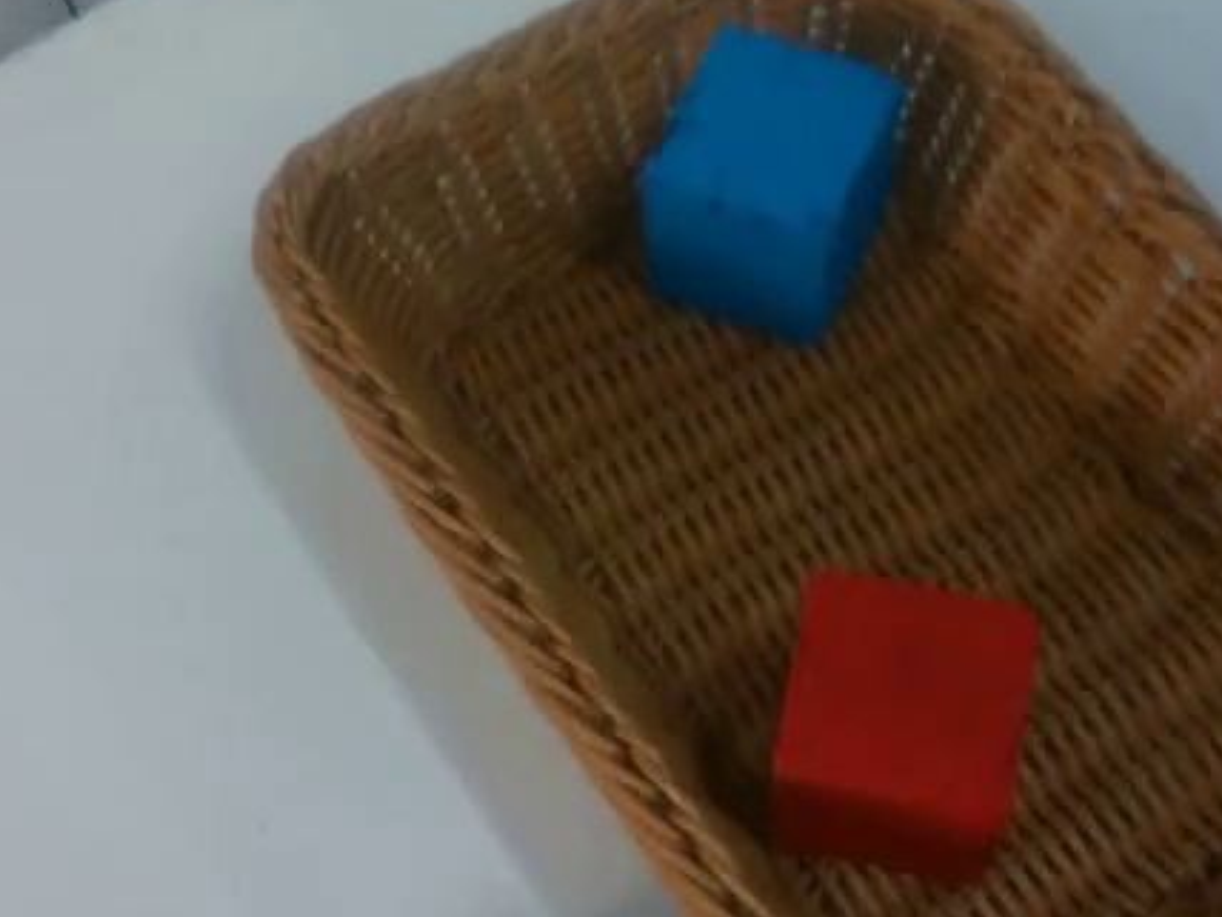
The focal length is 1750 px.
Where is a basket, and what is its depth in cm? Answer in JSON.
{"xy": [1069, 407], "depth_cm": 45.5}
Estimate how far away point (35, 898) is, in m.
0.423
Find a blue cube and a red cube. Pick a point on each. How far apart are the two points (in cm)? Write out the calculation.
Blue cube: at (772, 172), depth ≈ 42.5 cm
Red cube: at (909, 684), depth ≈ 37.0 cm
Gap across the image ≈ 12.4 cm
Depth gap = 42.5 − 37.0 = 5.5 cm
Straight-line distance = √(gap across the image² + depth gap²) = √(12.4² + 5.5²) = 13.6 cm
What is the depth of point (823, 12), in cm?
47.1
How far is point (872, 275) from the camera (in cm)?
47.6
